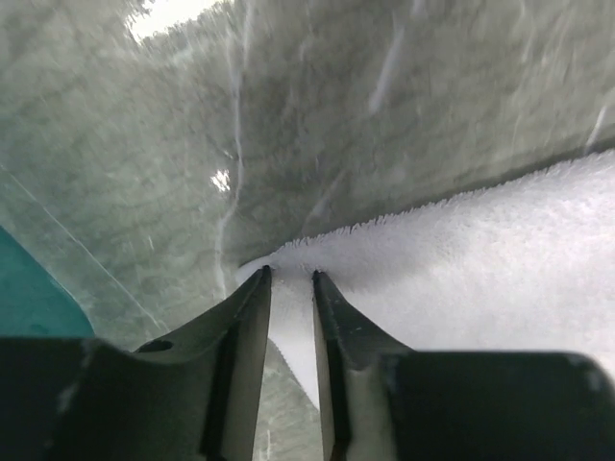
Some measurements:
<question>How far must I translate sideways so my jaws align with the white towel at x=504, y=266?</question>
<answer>right by 3.3 inches</answer>
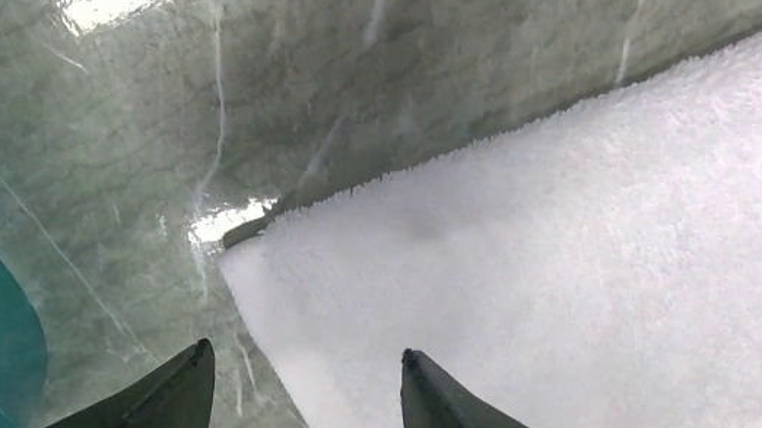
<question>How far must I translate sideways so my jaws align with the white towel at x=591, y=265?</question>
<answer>right by 3.9 inches</answer>
